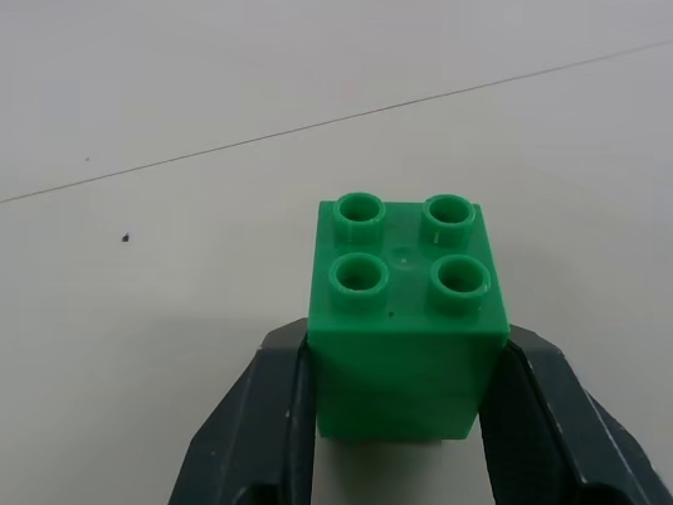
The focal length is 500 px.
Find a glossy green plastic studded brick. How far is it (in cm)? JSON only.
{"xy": [401, 316], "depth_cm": 7.8}
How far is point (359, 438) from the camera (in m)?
0.097
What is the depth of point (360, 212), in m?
0.093
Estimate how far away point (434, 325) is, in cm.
7.7
